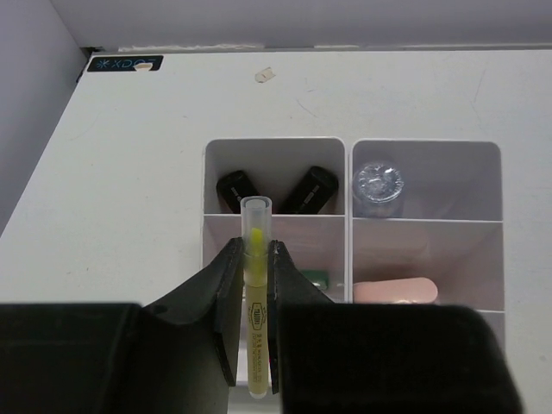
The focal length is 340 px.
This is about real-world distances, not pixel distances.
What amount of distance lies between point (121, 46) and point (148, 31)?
0.06 m

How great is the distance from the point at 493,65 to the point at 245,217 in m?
0.47

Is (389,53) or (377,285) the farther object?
(389,53)

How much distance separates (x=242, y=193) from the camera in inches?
10.17

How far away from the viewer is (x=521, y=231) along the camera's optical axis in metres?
0.33

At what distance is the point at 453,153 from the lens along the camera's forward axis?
8.80 inches

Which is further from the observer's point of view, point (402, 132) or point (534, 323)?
point (402, 132)

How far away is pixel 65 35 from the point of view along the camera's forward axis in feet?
1.68

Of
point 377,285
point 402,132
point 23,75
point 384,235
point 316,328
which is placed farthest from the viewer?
point 23,75

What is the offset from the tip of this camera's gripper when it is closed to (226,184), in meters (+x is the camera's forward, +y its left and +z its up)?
(0.104, 0.027, 0.036)

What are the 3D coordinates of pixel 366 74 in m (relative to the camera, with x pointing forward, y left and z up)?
(0.451, -0.131, 0.181)

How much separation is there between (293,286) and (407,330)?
6.0 cm

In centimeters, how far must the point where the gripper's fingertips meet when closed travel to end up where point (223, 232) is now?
9.3

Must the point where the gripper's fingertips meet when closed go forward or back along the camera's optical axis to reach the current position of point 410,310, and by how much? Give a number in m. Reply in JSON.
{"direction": "back", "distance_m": 0.115}

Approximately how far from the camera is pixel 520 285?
11.78 inches

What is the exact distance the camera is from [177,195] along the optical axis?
0.37 metres

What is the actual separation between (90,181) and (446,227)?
37.0cm

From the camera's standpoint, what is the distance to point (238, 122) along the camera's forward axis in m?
0.42

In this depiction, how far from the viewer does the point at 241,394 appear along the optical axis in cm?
27.1

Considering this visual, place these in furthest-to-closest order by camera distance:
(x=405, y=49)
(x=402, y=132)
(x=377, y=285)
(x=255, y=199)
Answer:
1. (x=405, y=49)
2. (x=402, y=132)
3. (x=377, y=285)
4. (x=255, y=199)

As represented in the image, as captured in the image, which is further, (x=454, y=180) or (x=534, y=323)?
(x=534, y=323)

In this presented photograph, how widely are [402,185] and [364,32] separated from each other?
391 mm

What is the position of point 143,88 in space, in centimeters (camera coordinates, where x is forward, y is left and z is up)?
(46.7, 17.5, 16.9)

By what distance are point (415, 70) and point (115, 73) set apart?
421mm

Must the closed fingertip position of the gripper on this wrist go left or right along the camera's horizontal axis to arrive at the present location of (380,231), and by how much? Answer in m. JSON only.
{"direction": "right", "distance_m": 0.080}

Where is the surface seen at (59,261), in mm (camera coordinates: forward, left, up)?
(342, 214, -53)

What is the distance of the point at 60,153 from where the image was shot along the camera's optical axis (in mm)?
416
